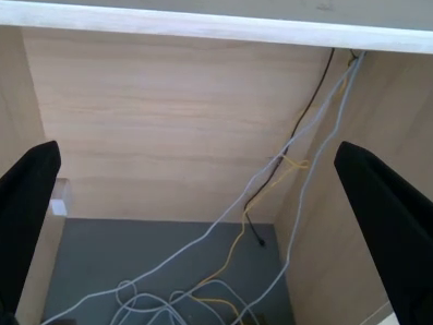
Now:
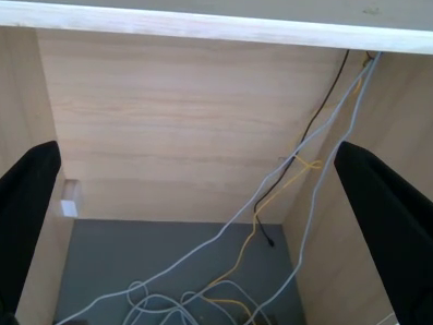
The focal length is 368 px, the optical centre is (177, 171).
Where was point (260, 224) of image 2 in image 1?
[250, 223]
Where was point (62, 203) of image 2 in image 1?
[52, 202]
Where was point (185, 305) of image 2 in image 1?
[174, 305]
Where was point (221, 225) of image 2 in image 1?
[209, 224]
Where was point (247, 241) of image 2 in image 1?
[236, 240]
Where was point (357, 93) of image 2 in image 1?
[343, 92]
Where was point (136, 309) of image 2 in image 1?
[125, 308]
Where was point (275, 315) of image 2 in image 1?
[263, 315]
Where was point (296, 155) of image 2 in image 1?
[283, 154]
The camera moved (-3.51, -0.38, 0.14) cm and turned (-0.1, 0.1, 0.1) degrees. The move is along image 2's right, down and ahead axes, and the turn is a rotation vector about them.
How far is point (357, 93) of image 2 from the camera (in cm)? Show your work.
Same point in image 1: (343, 92)
Lens distortion: small
Without the rotation = (343, 92) rotated by (0.1, -0.1, -0.1) degrees = (342, 91)
Disparity in x = 342 - 357 = -15 px
Pixels from centre = 342 - 177 = 165 px
Depth = (focal length * move right - pixels from centre * move ahead) / disparity = (368 * (-3.51) - 165 * 0.14) / (-15) = (-1291.68 - 23.1) / (-15) = -1314.78 / (-15) = 87.7 cm
